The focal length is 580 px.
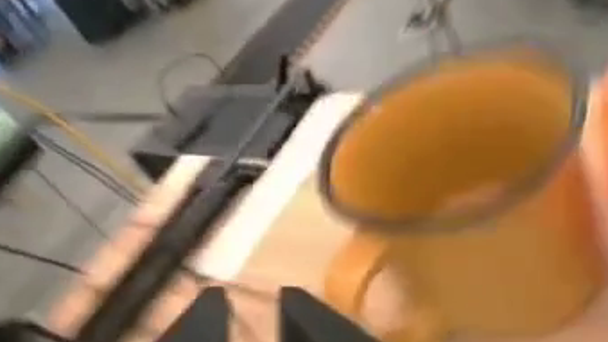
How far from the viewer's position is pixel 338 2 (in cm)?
313.5

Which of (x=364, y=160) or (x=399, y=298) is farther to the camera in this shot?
(x=399, y=298)

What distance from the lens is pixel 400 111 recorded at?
0.309m

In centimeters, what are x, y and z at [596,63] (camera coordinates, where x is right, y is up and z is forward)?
(84.0, 31.0, 188.9)

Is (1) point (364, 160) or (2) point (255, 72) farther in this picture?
(2) point (255, 72)

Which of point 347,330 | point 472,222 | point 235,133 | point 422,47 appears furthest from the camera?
point 422,47

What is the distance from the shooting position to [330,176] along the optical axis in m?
0.284

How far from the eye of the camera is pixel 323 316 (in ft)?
0.302

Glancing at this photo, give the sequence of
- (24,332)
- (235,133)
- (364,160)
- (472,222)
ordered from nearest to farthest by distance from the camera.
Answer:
1. (472,222)
2. (364,160)
3. (24,332)
4. (235,133)

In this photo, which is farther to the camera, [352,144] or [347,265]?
[352,144]

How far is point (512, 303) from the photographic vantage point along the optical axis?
272mm

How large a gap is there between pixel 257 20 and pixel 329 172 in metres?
3.306

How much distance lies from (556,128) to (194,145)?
3.482ft

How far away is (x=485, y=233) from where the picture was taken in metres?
0.245

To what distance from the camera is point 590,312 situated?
0.283 meters

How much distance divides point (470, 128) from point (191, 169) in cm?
59.9

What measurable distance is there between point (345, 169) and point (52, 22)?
16.637ft

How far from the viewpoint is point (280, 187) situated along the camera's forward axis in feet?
1.524

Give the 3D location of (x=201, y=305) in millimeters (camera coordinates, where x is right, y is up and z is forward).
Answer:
(-17, -22, 94)

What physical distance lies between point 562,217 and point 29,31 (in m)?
5.164

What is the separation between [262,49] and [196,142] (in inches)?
76.75

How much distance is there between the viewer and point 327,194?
27.5 centimetres

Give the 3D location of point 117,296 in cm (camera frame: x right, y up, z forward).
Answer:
(-23.3, -15.7, 69.5)
